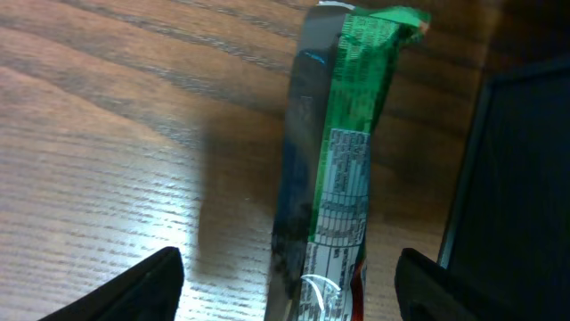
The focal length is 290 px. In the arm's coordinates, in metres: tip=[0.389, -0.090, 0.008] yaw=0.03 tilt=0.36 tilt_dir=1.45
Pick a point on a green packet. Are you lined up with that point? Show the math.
Green packet: at (353, 37)
Spot straight below the gripper: (284, 263)
Offset right in the picture: about 0.018 m
Offset up in the picture: about 0.068 m
Picture right, in the arm's axes = (cos(yaw), sin(yaw)) = (cos(0.03), sin(0.03)) = (1.000, 0.030)
Picture up, in the arm's axes = (-sin(yaw), cos(yaw)) = (-0.030, 1.000)
Move = offset right * picture right + offset up * picture up = 0.018 * (1.000, 0.030) + 0.068 * (-0.030, 1.000) = (0.016, 0.069) m
Goal = tip + move = (0.389, -0.090) + (0.016, 0.069) = (0.405, -0.021) m
Distance to move = sqrt(0.016^2 + 0.069^2) = 0.071 m
Lined up (within 0.02 m)? 0.071 >= 0.02, so no
